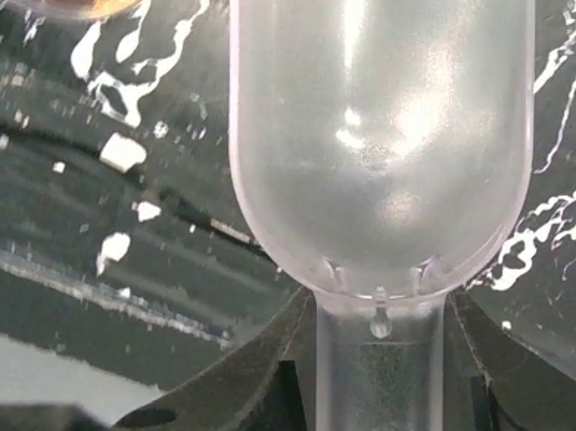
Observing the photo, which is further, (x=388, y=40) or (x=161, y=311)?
(x=161, y=311)

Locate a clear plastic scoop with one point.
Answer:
[382,75]

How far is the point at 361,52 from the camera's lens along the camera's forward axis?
123 mm

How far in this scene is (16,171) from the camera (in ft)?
1.120

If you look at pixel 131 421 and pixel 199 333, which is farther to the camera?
pixel 199 333

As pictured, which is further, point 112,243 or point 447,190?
point 112,243

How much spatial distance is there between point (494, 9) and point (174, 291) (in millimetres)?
292

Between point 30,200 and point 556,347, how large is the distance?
1.086 feet

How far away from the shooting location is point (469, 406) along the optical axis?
0.251 ft

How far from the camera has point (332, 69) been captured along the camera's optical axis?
0.123 m

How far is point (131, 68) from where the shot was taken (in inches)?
12.25

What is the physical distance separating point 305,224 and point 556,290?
312 mm

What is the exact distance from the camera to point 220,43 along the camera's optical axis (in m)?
0.303

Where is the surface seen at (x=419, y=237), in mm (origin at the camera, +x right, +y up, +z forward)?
(25, -4, 118)

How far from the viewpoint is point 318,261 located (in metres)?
0.119

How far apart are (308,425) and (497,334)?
35mm

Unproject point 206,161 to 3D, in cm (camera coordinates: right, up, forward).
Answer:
(-4.0, 2.8, 33.7)

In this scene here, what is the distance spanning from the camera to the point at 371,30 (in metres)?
0.123
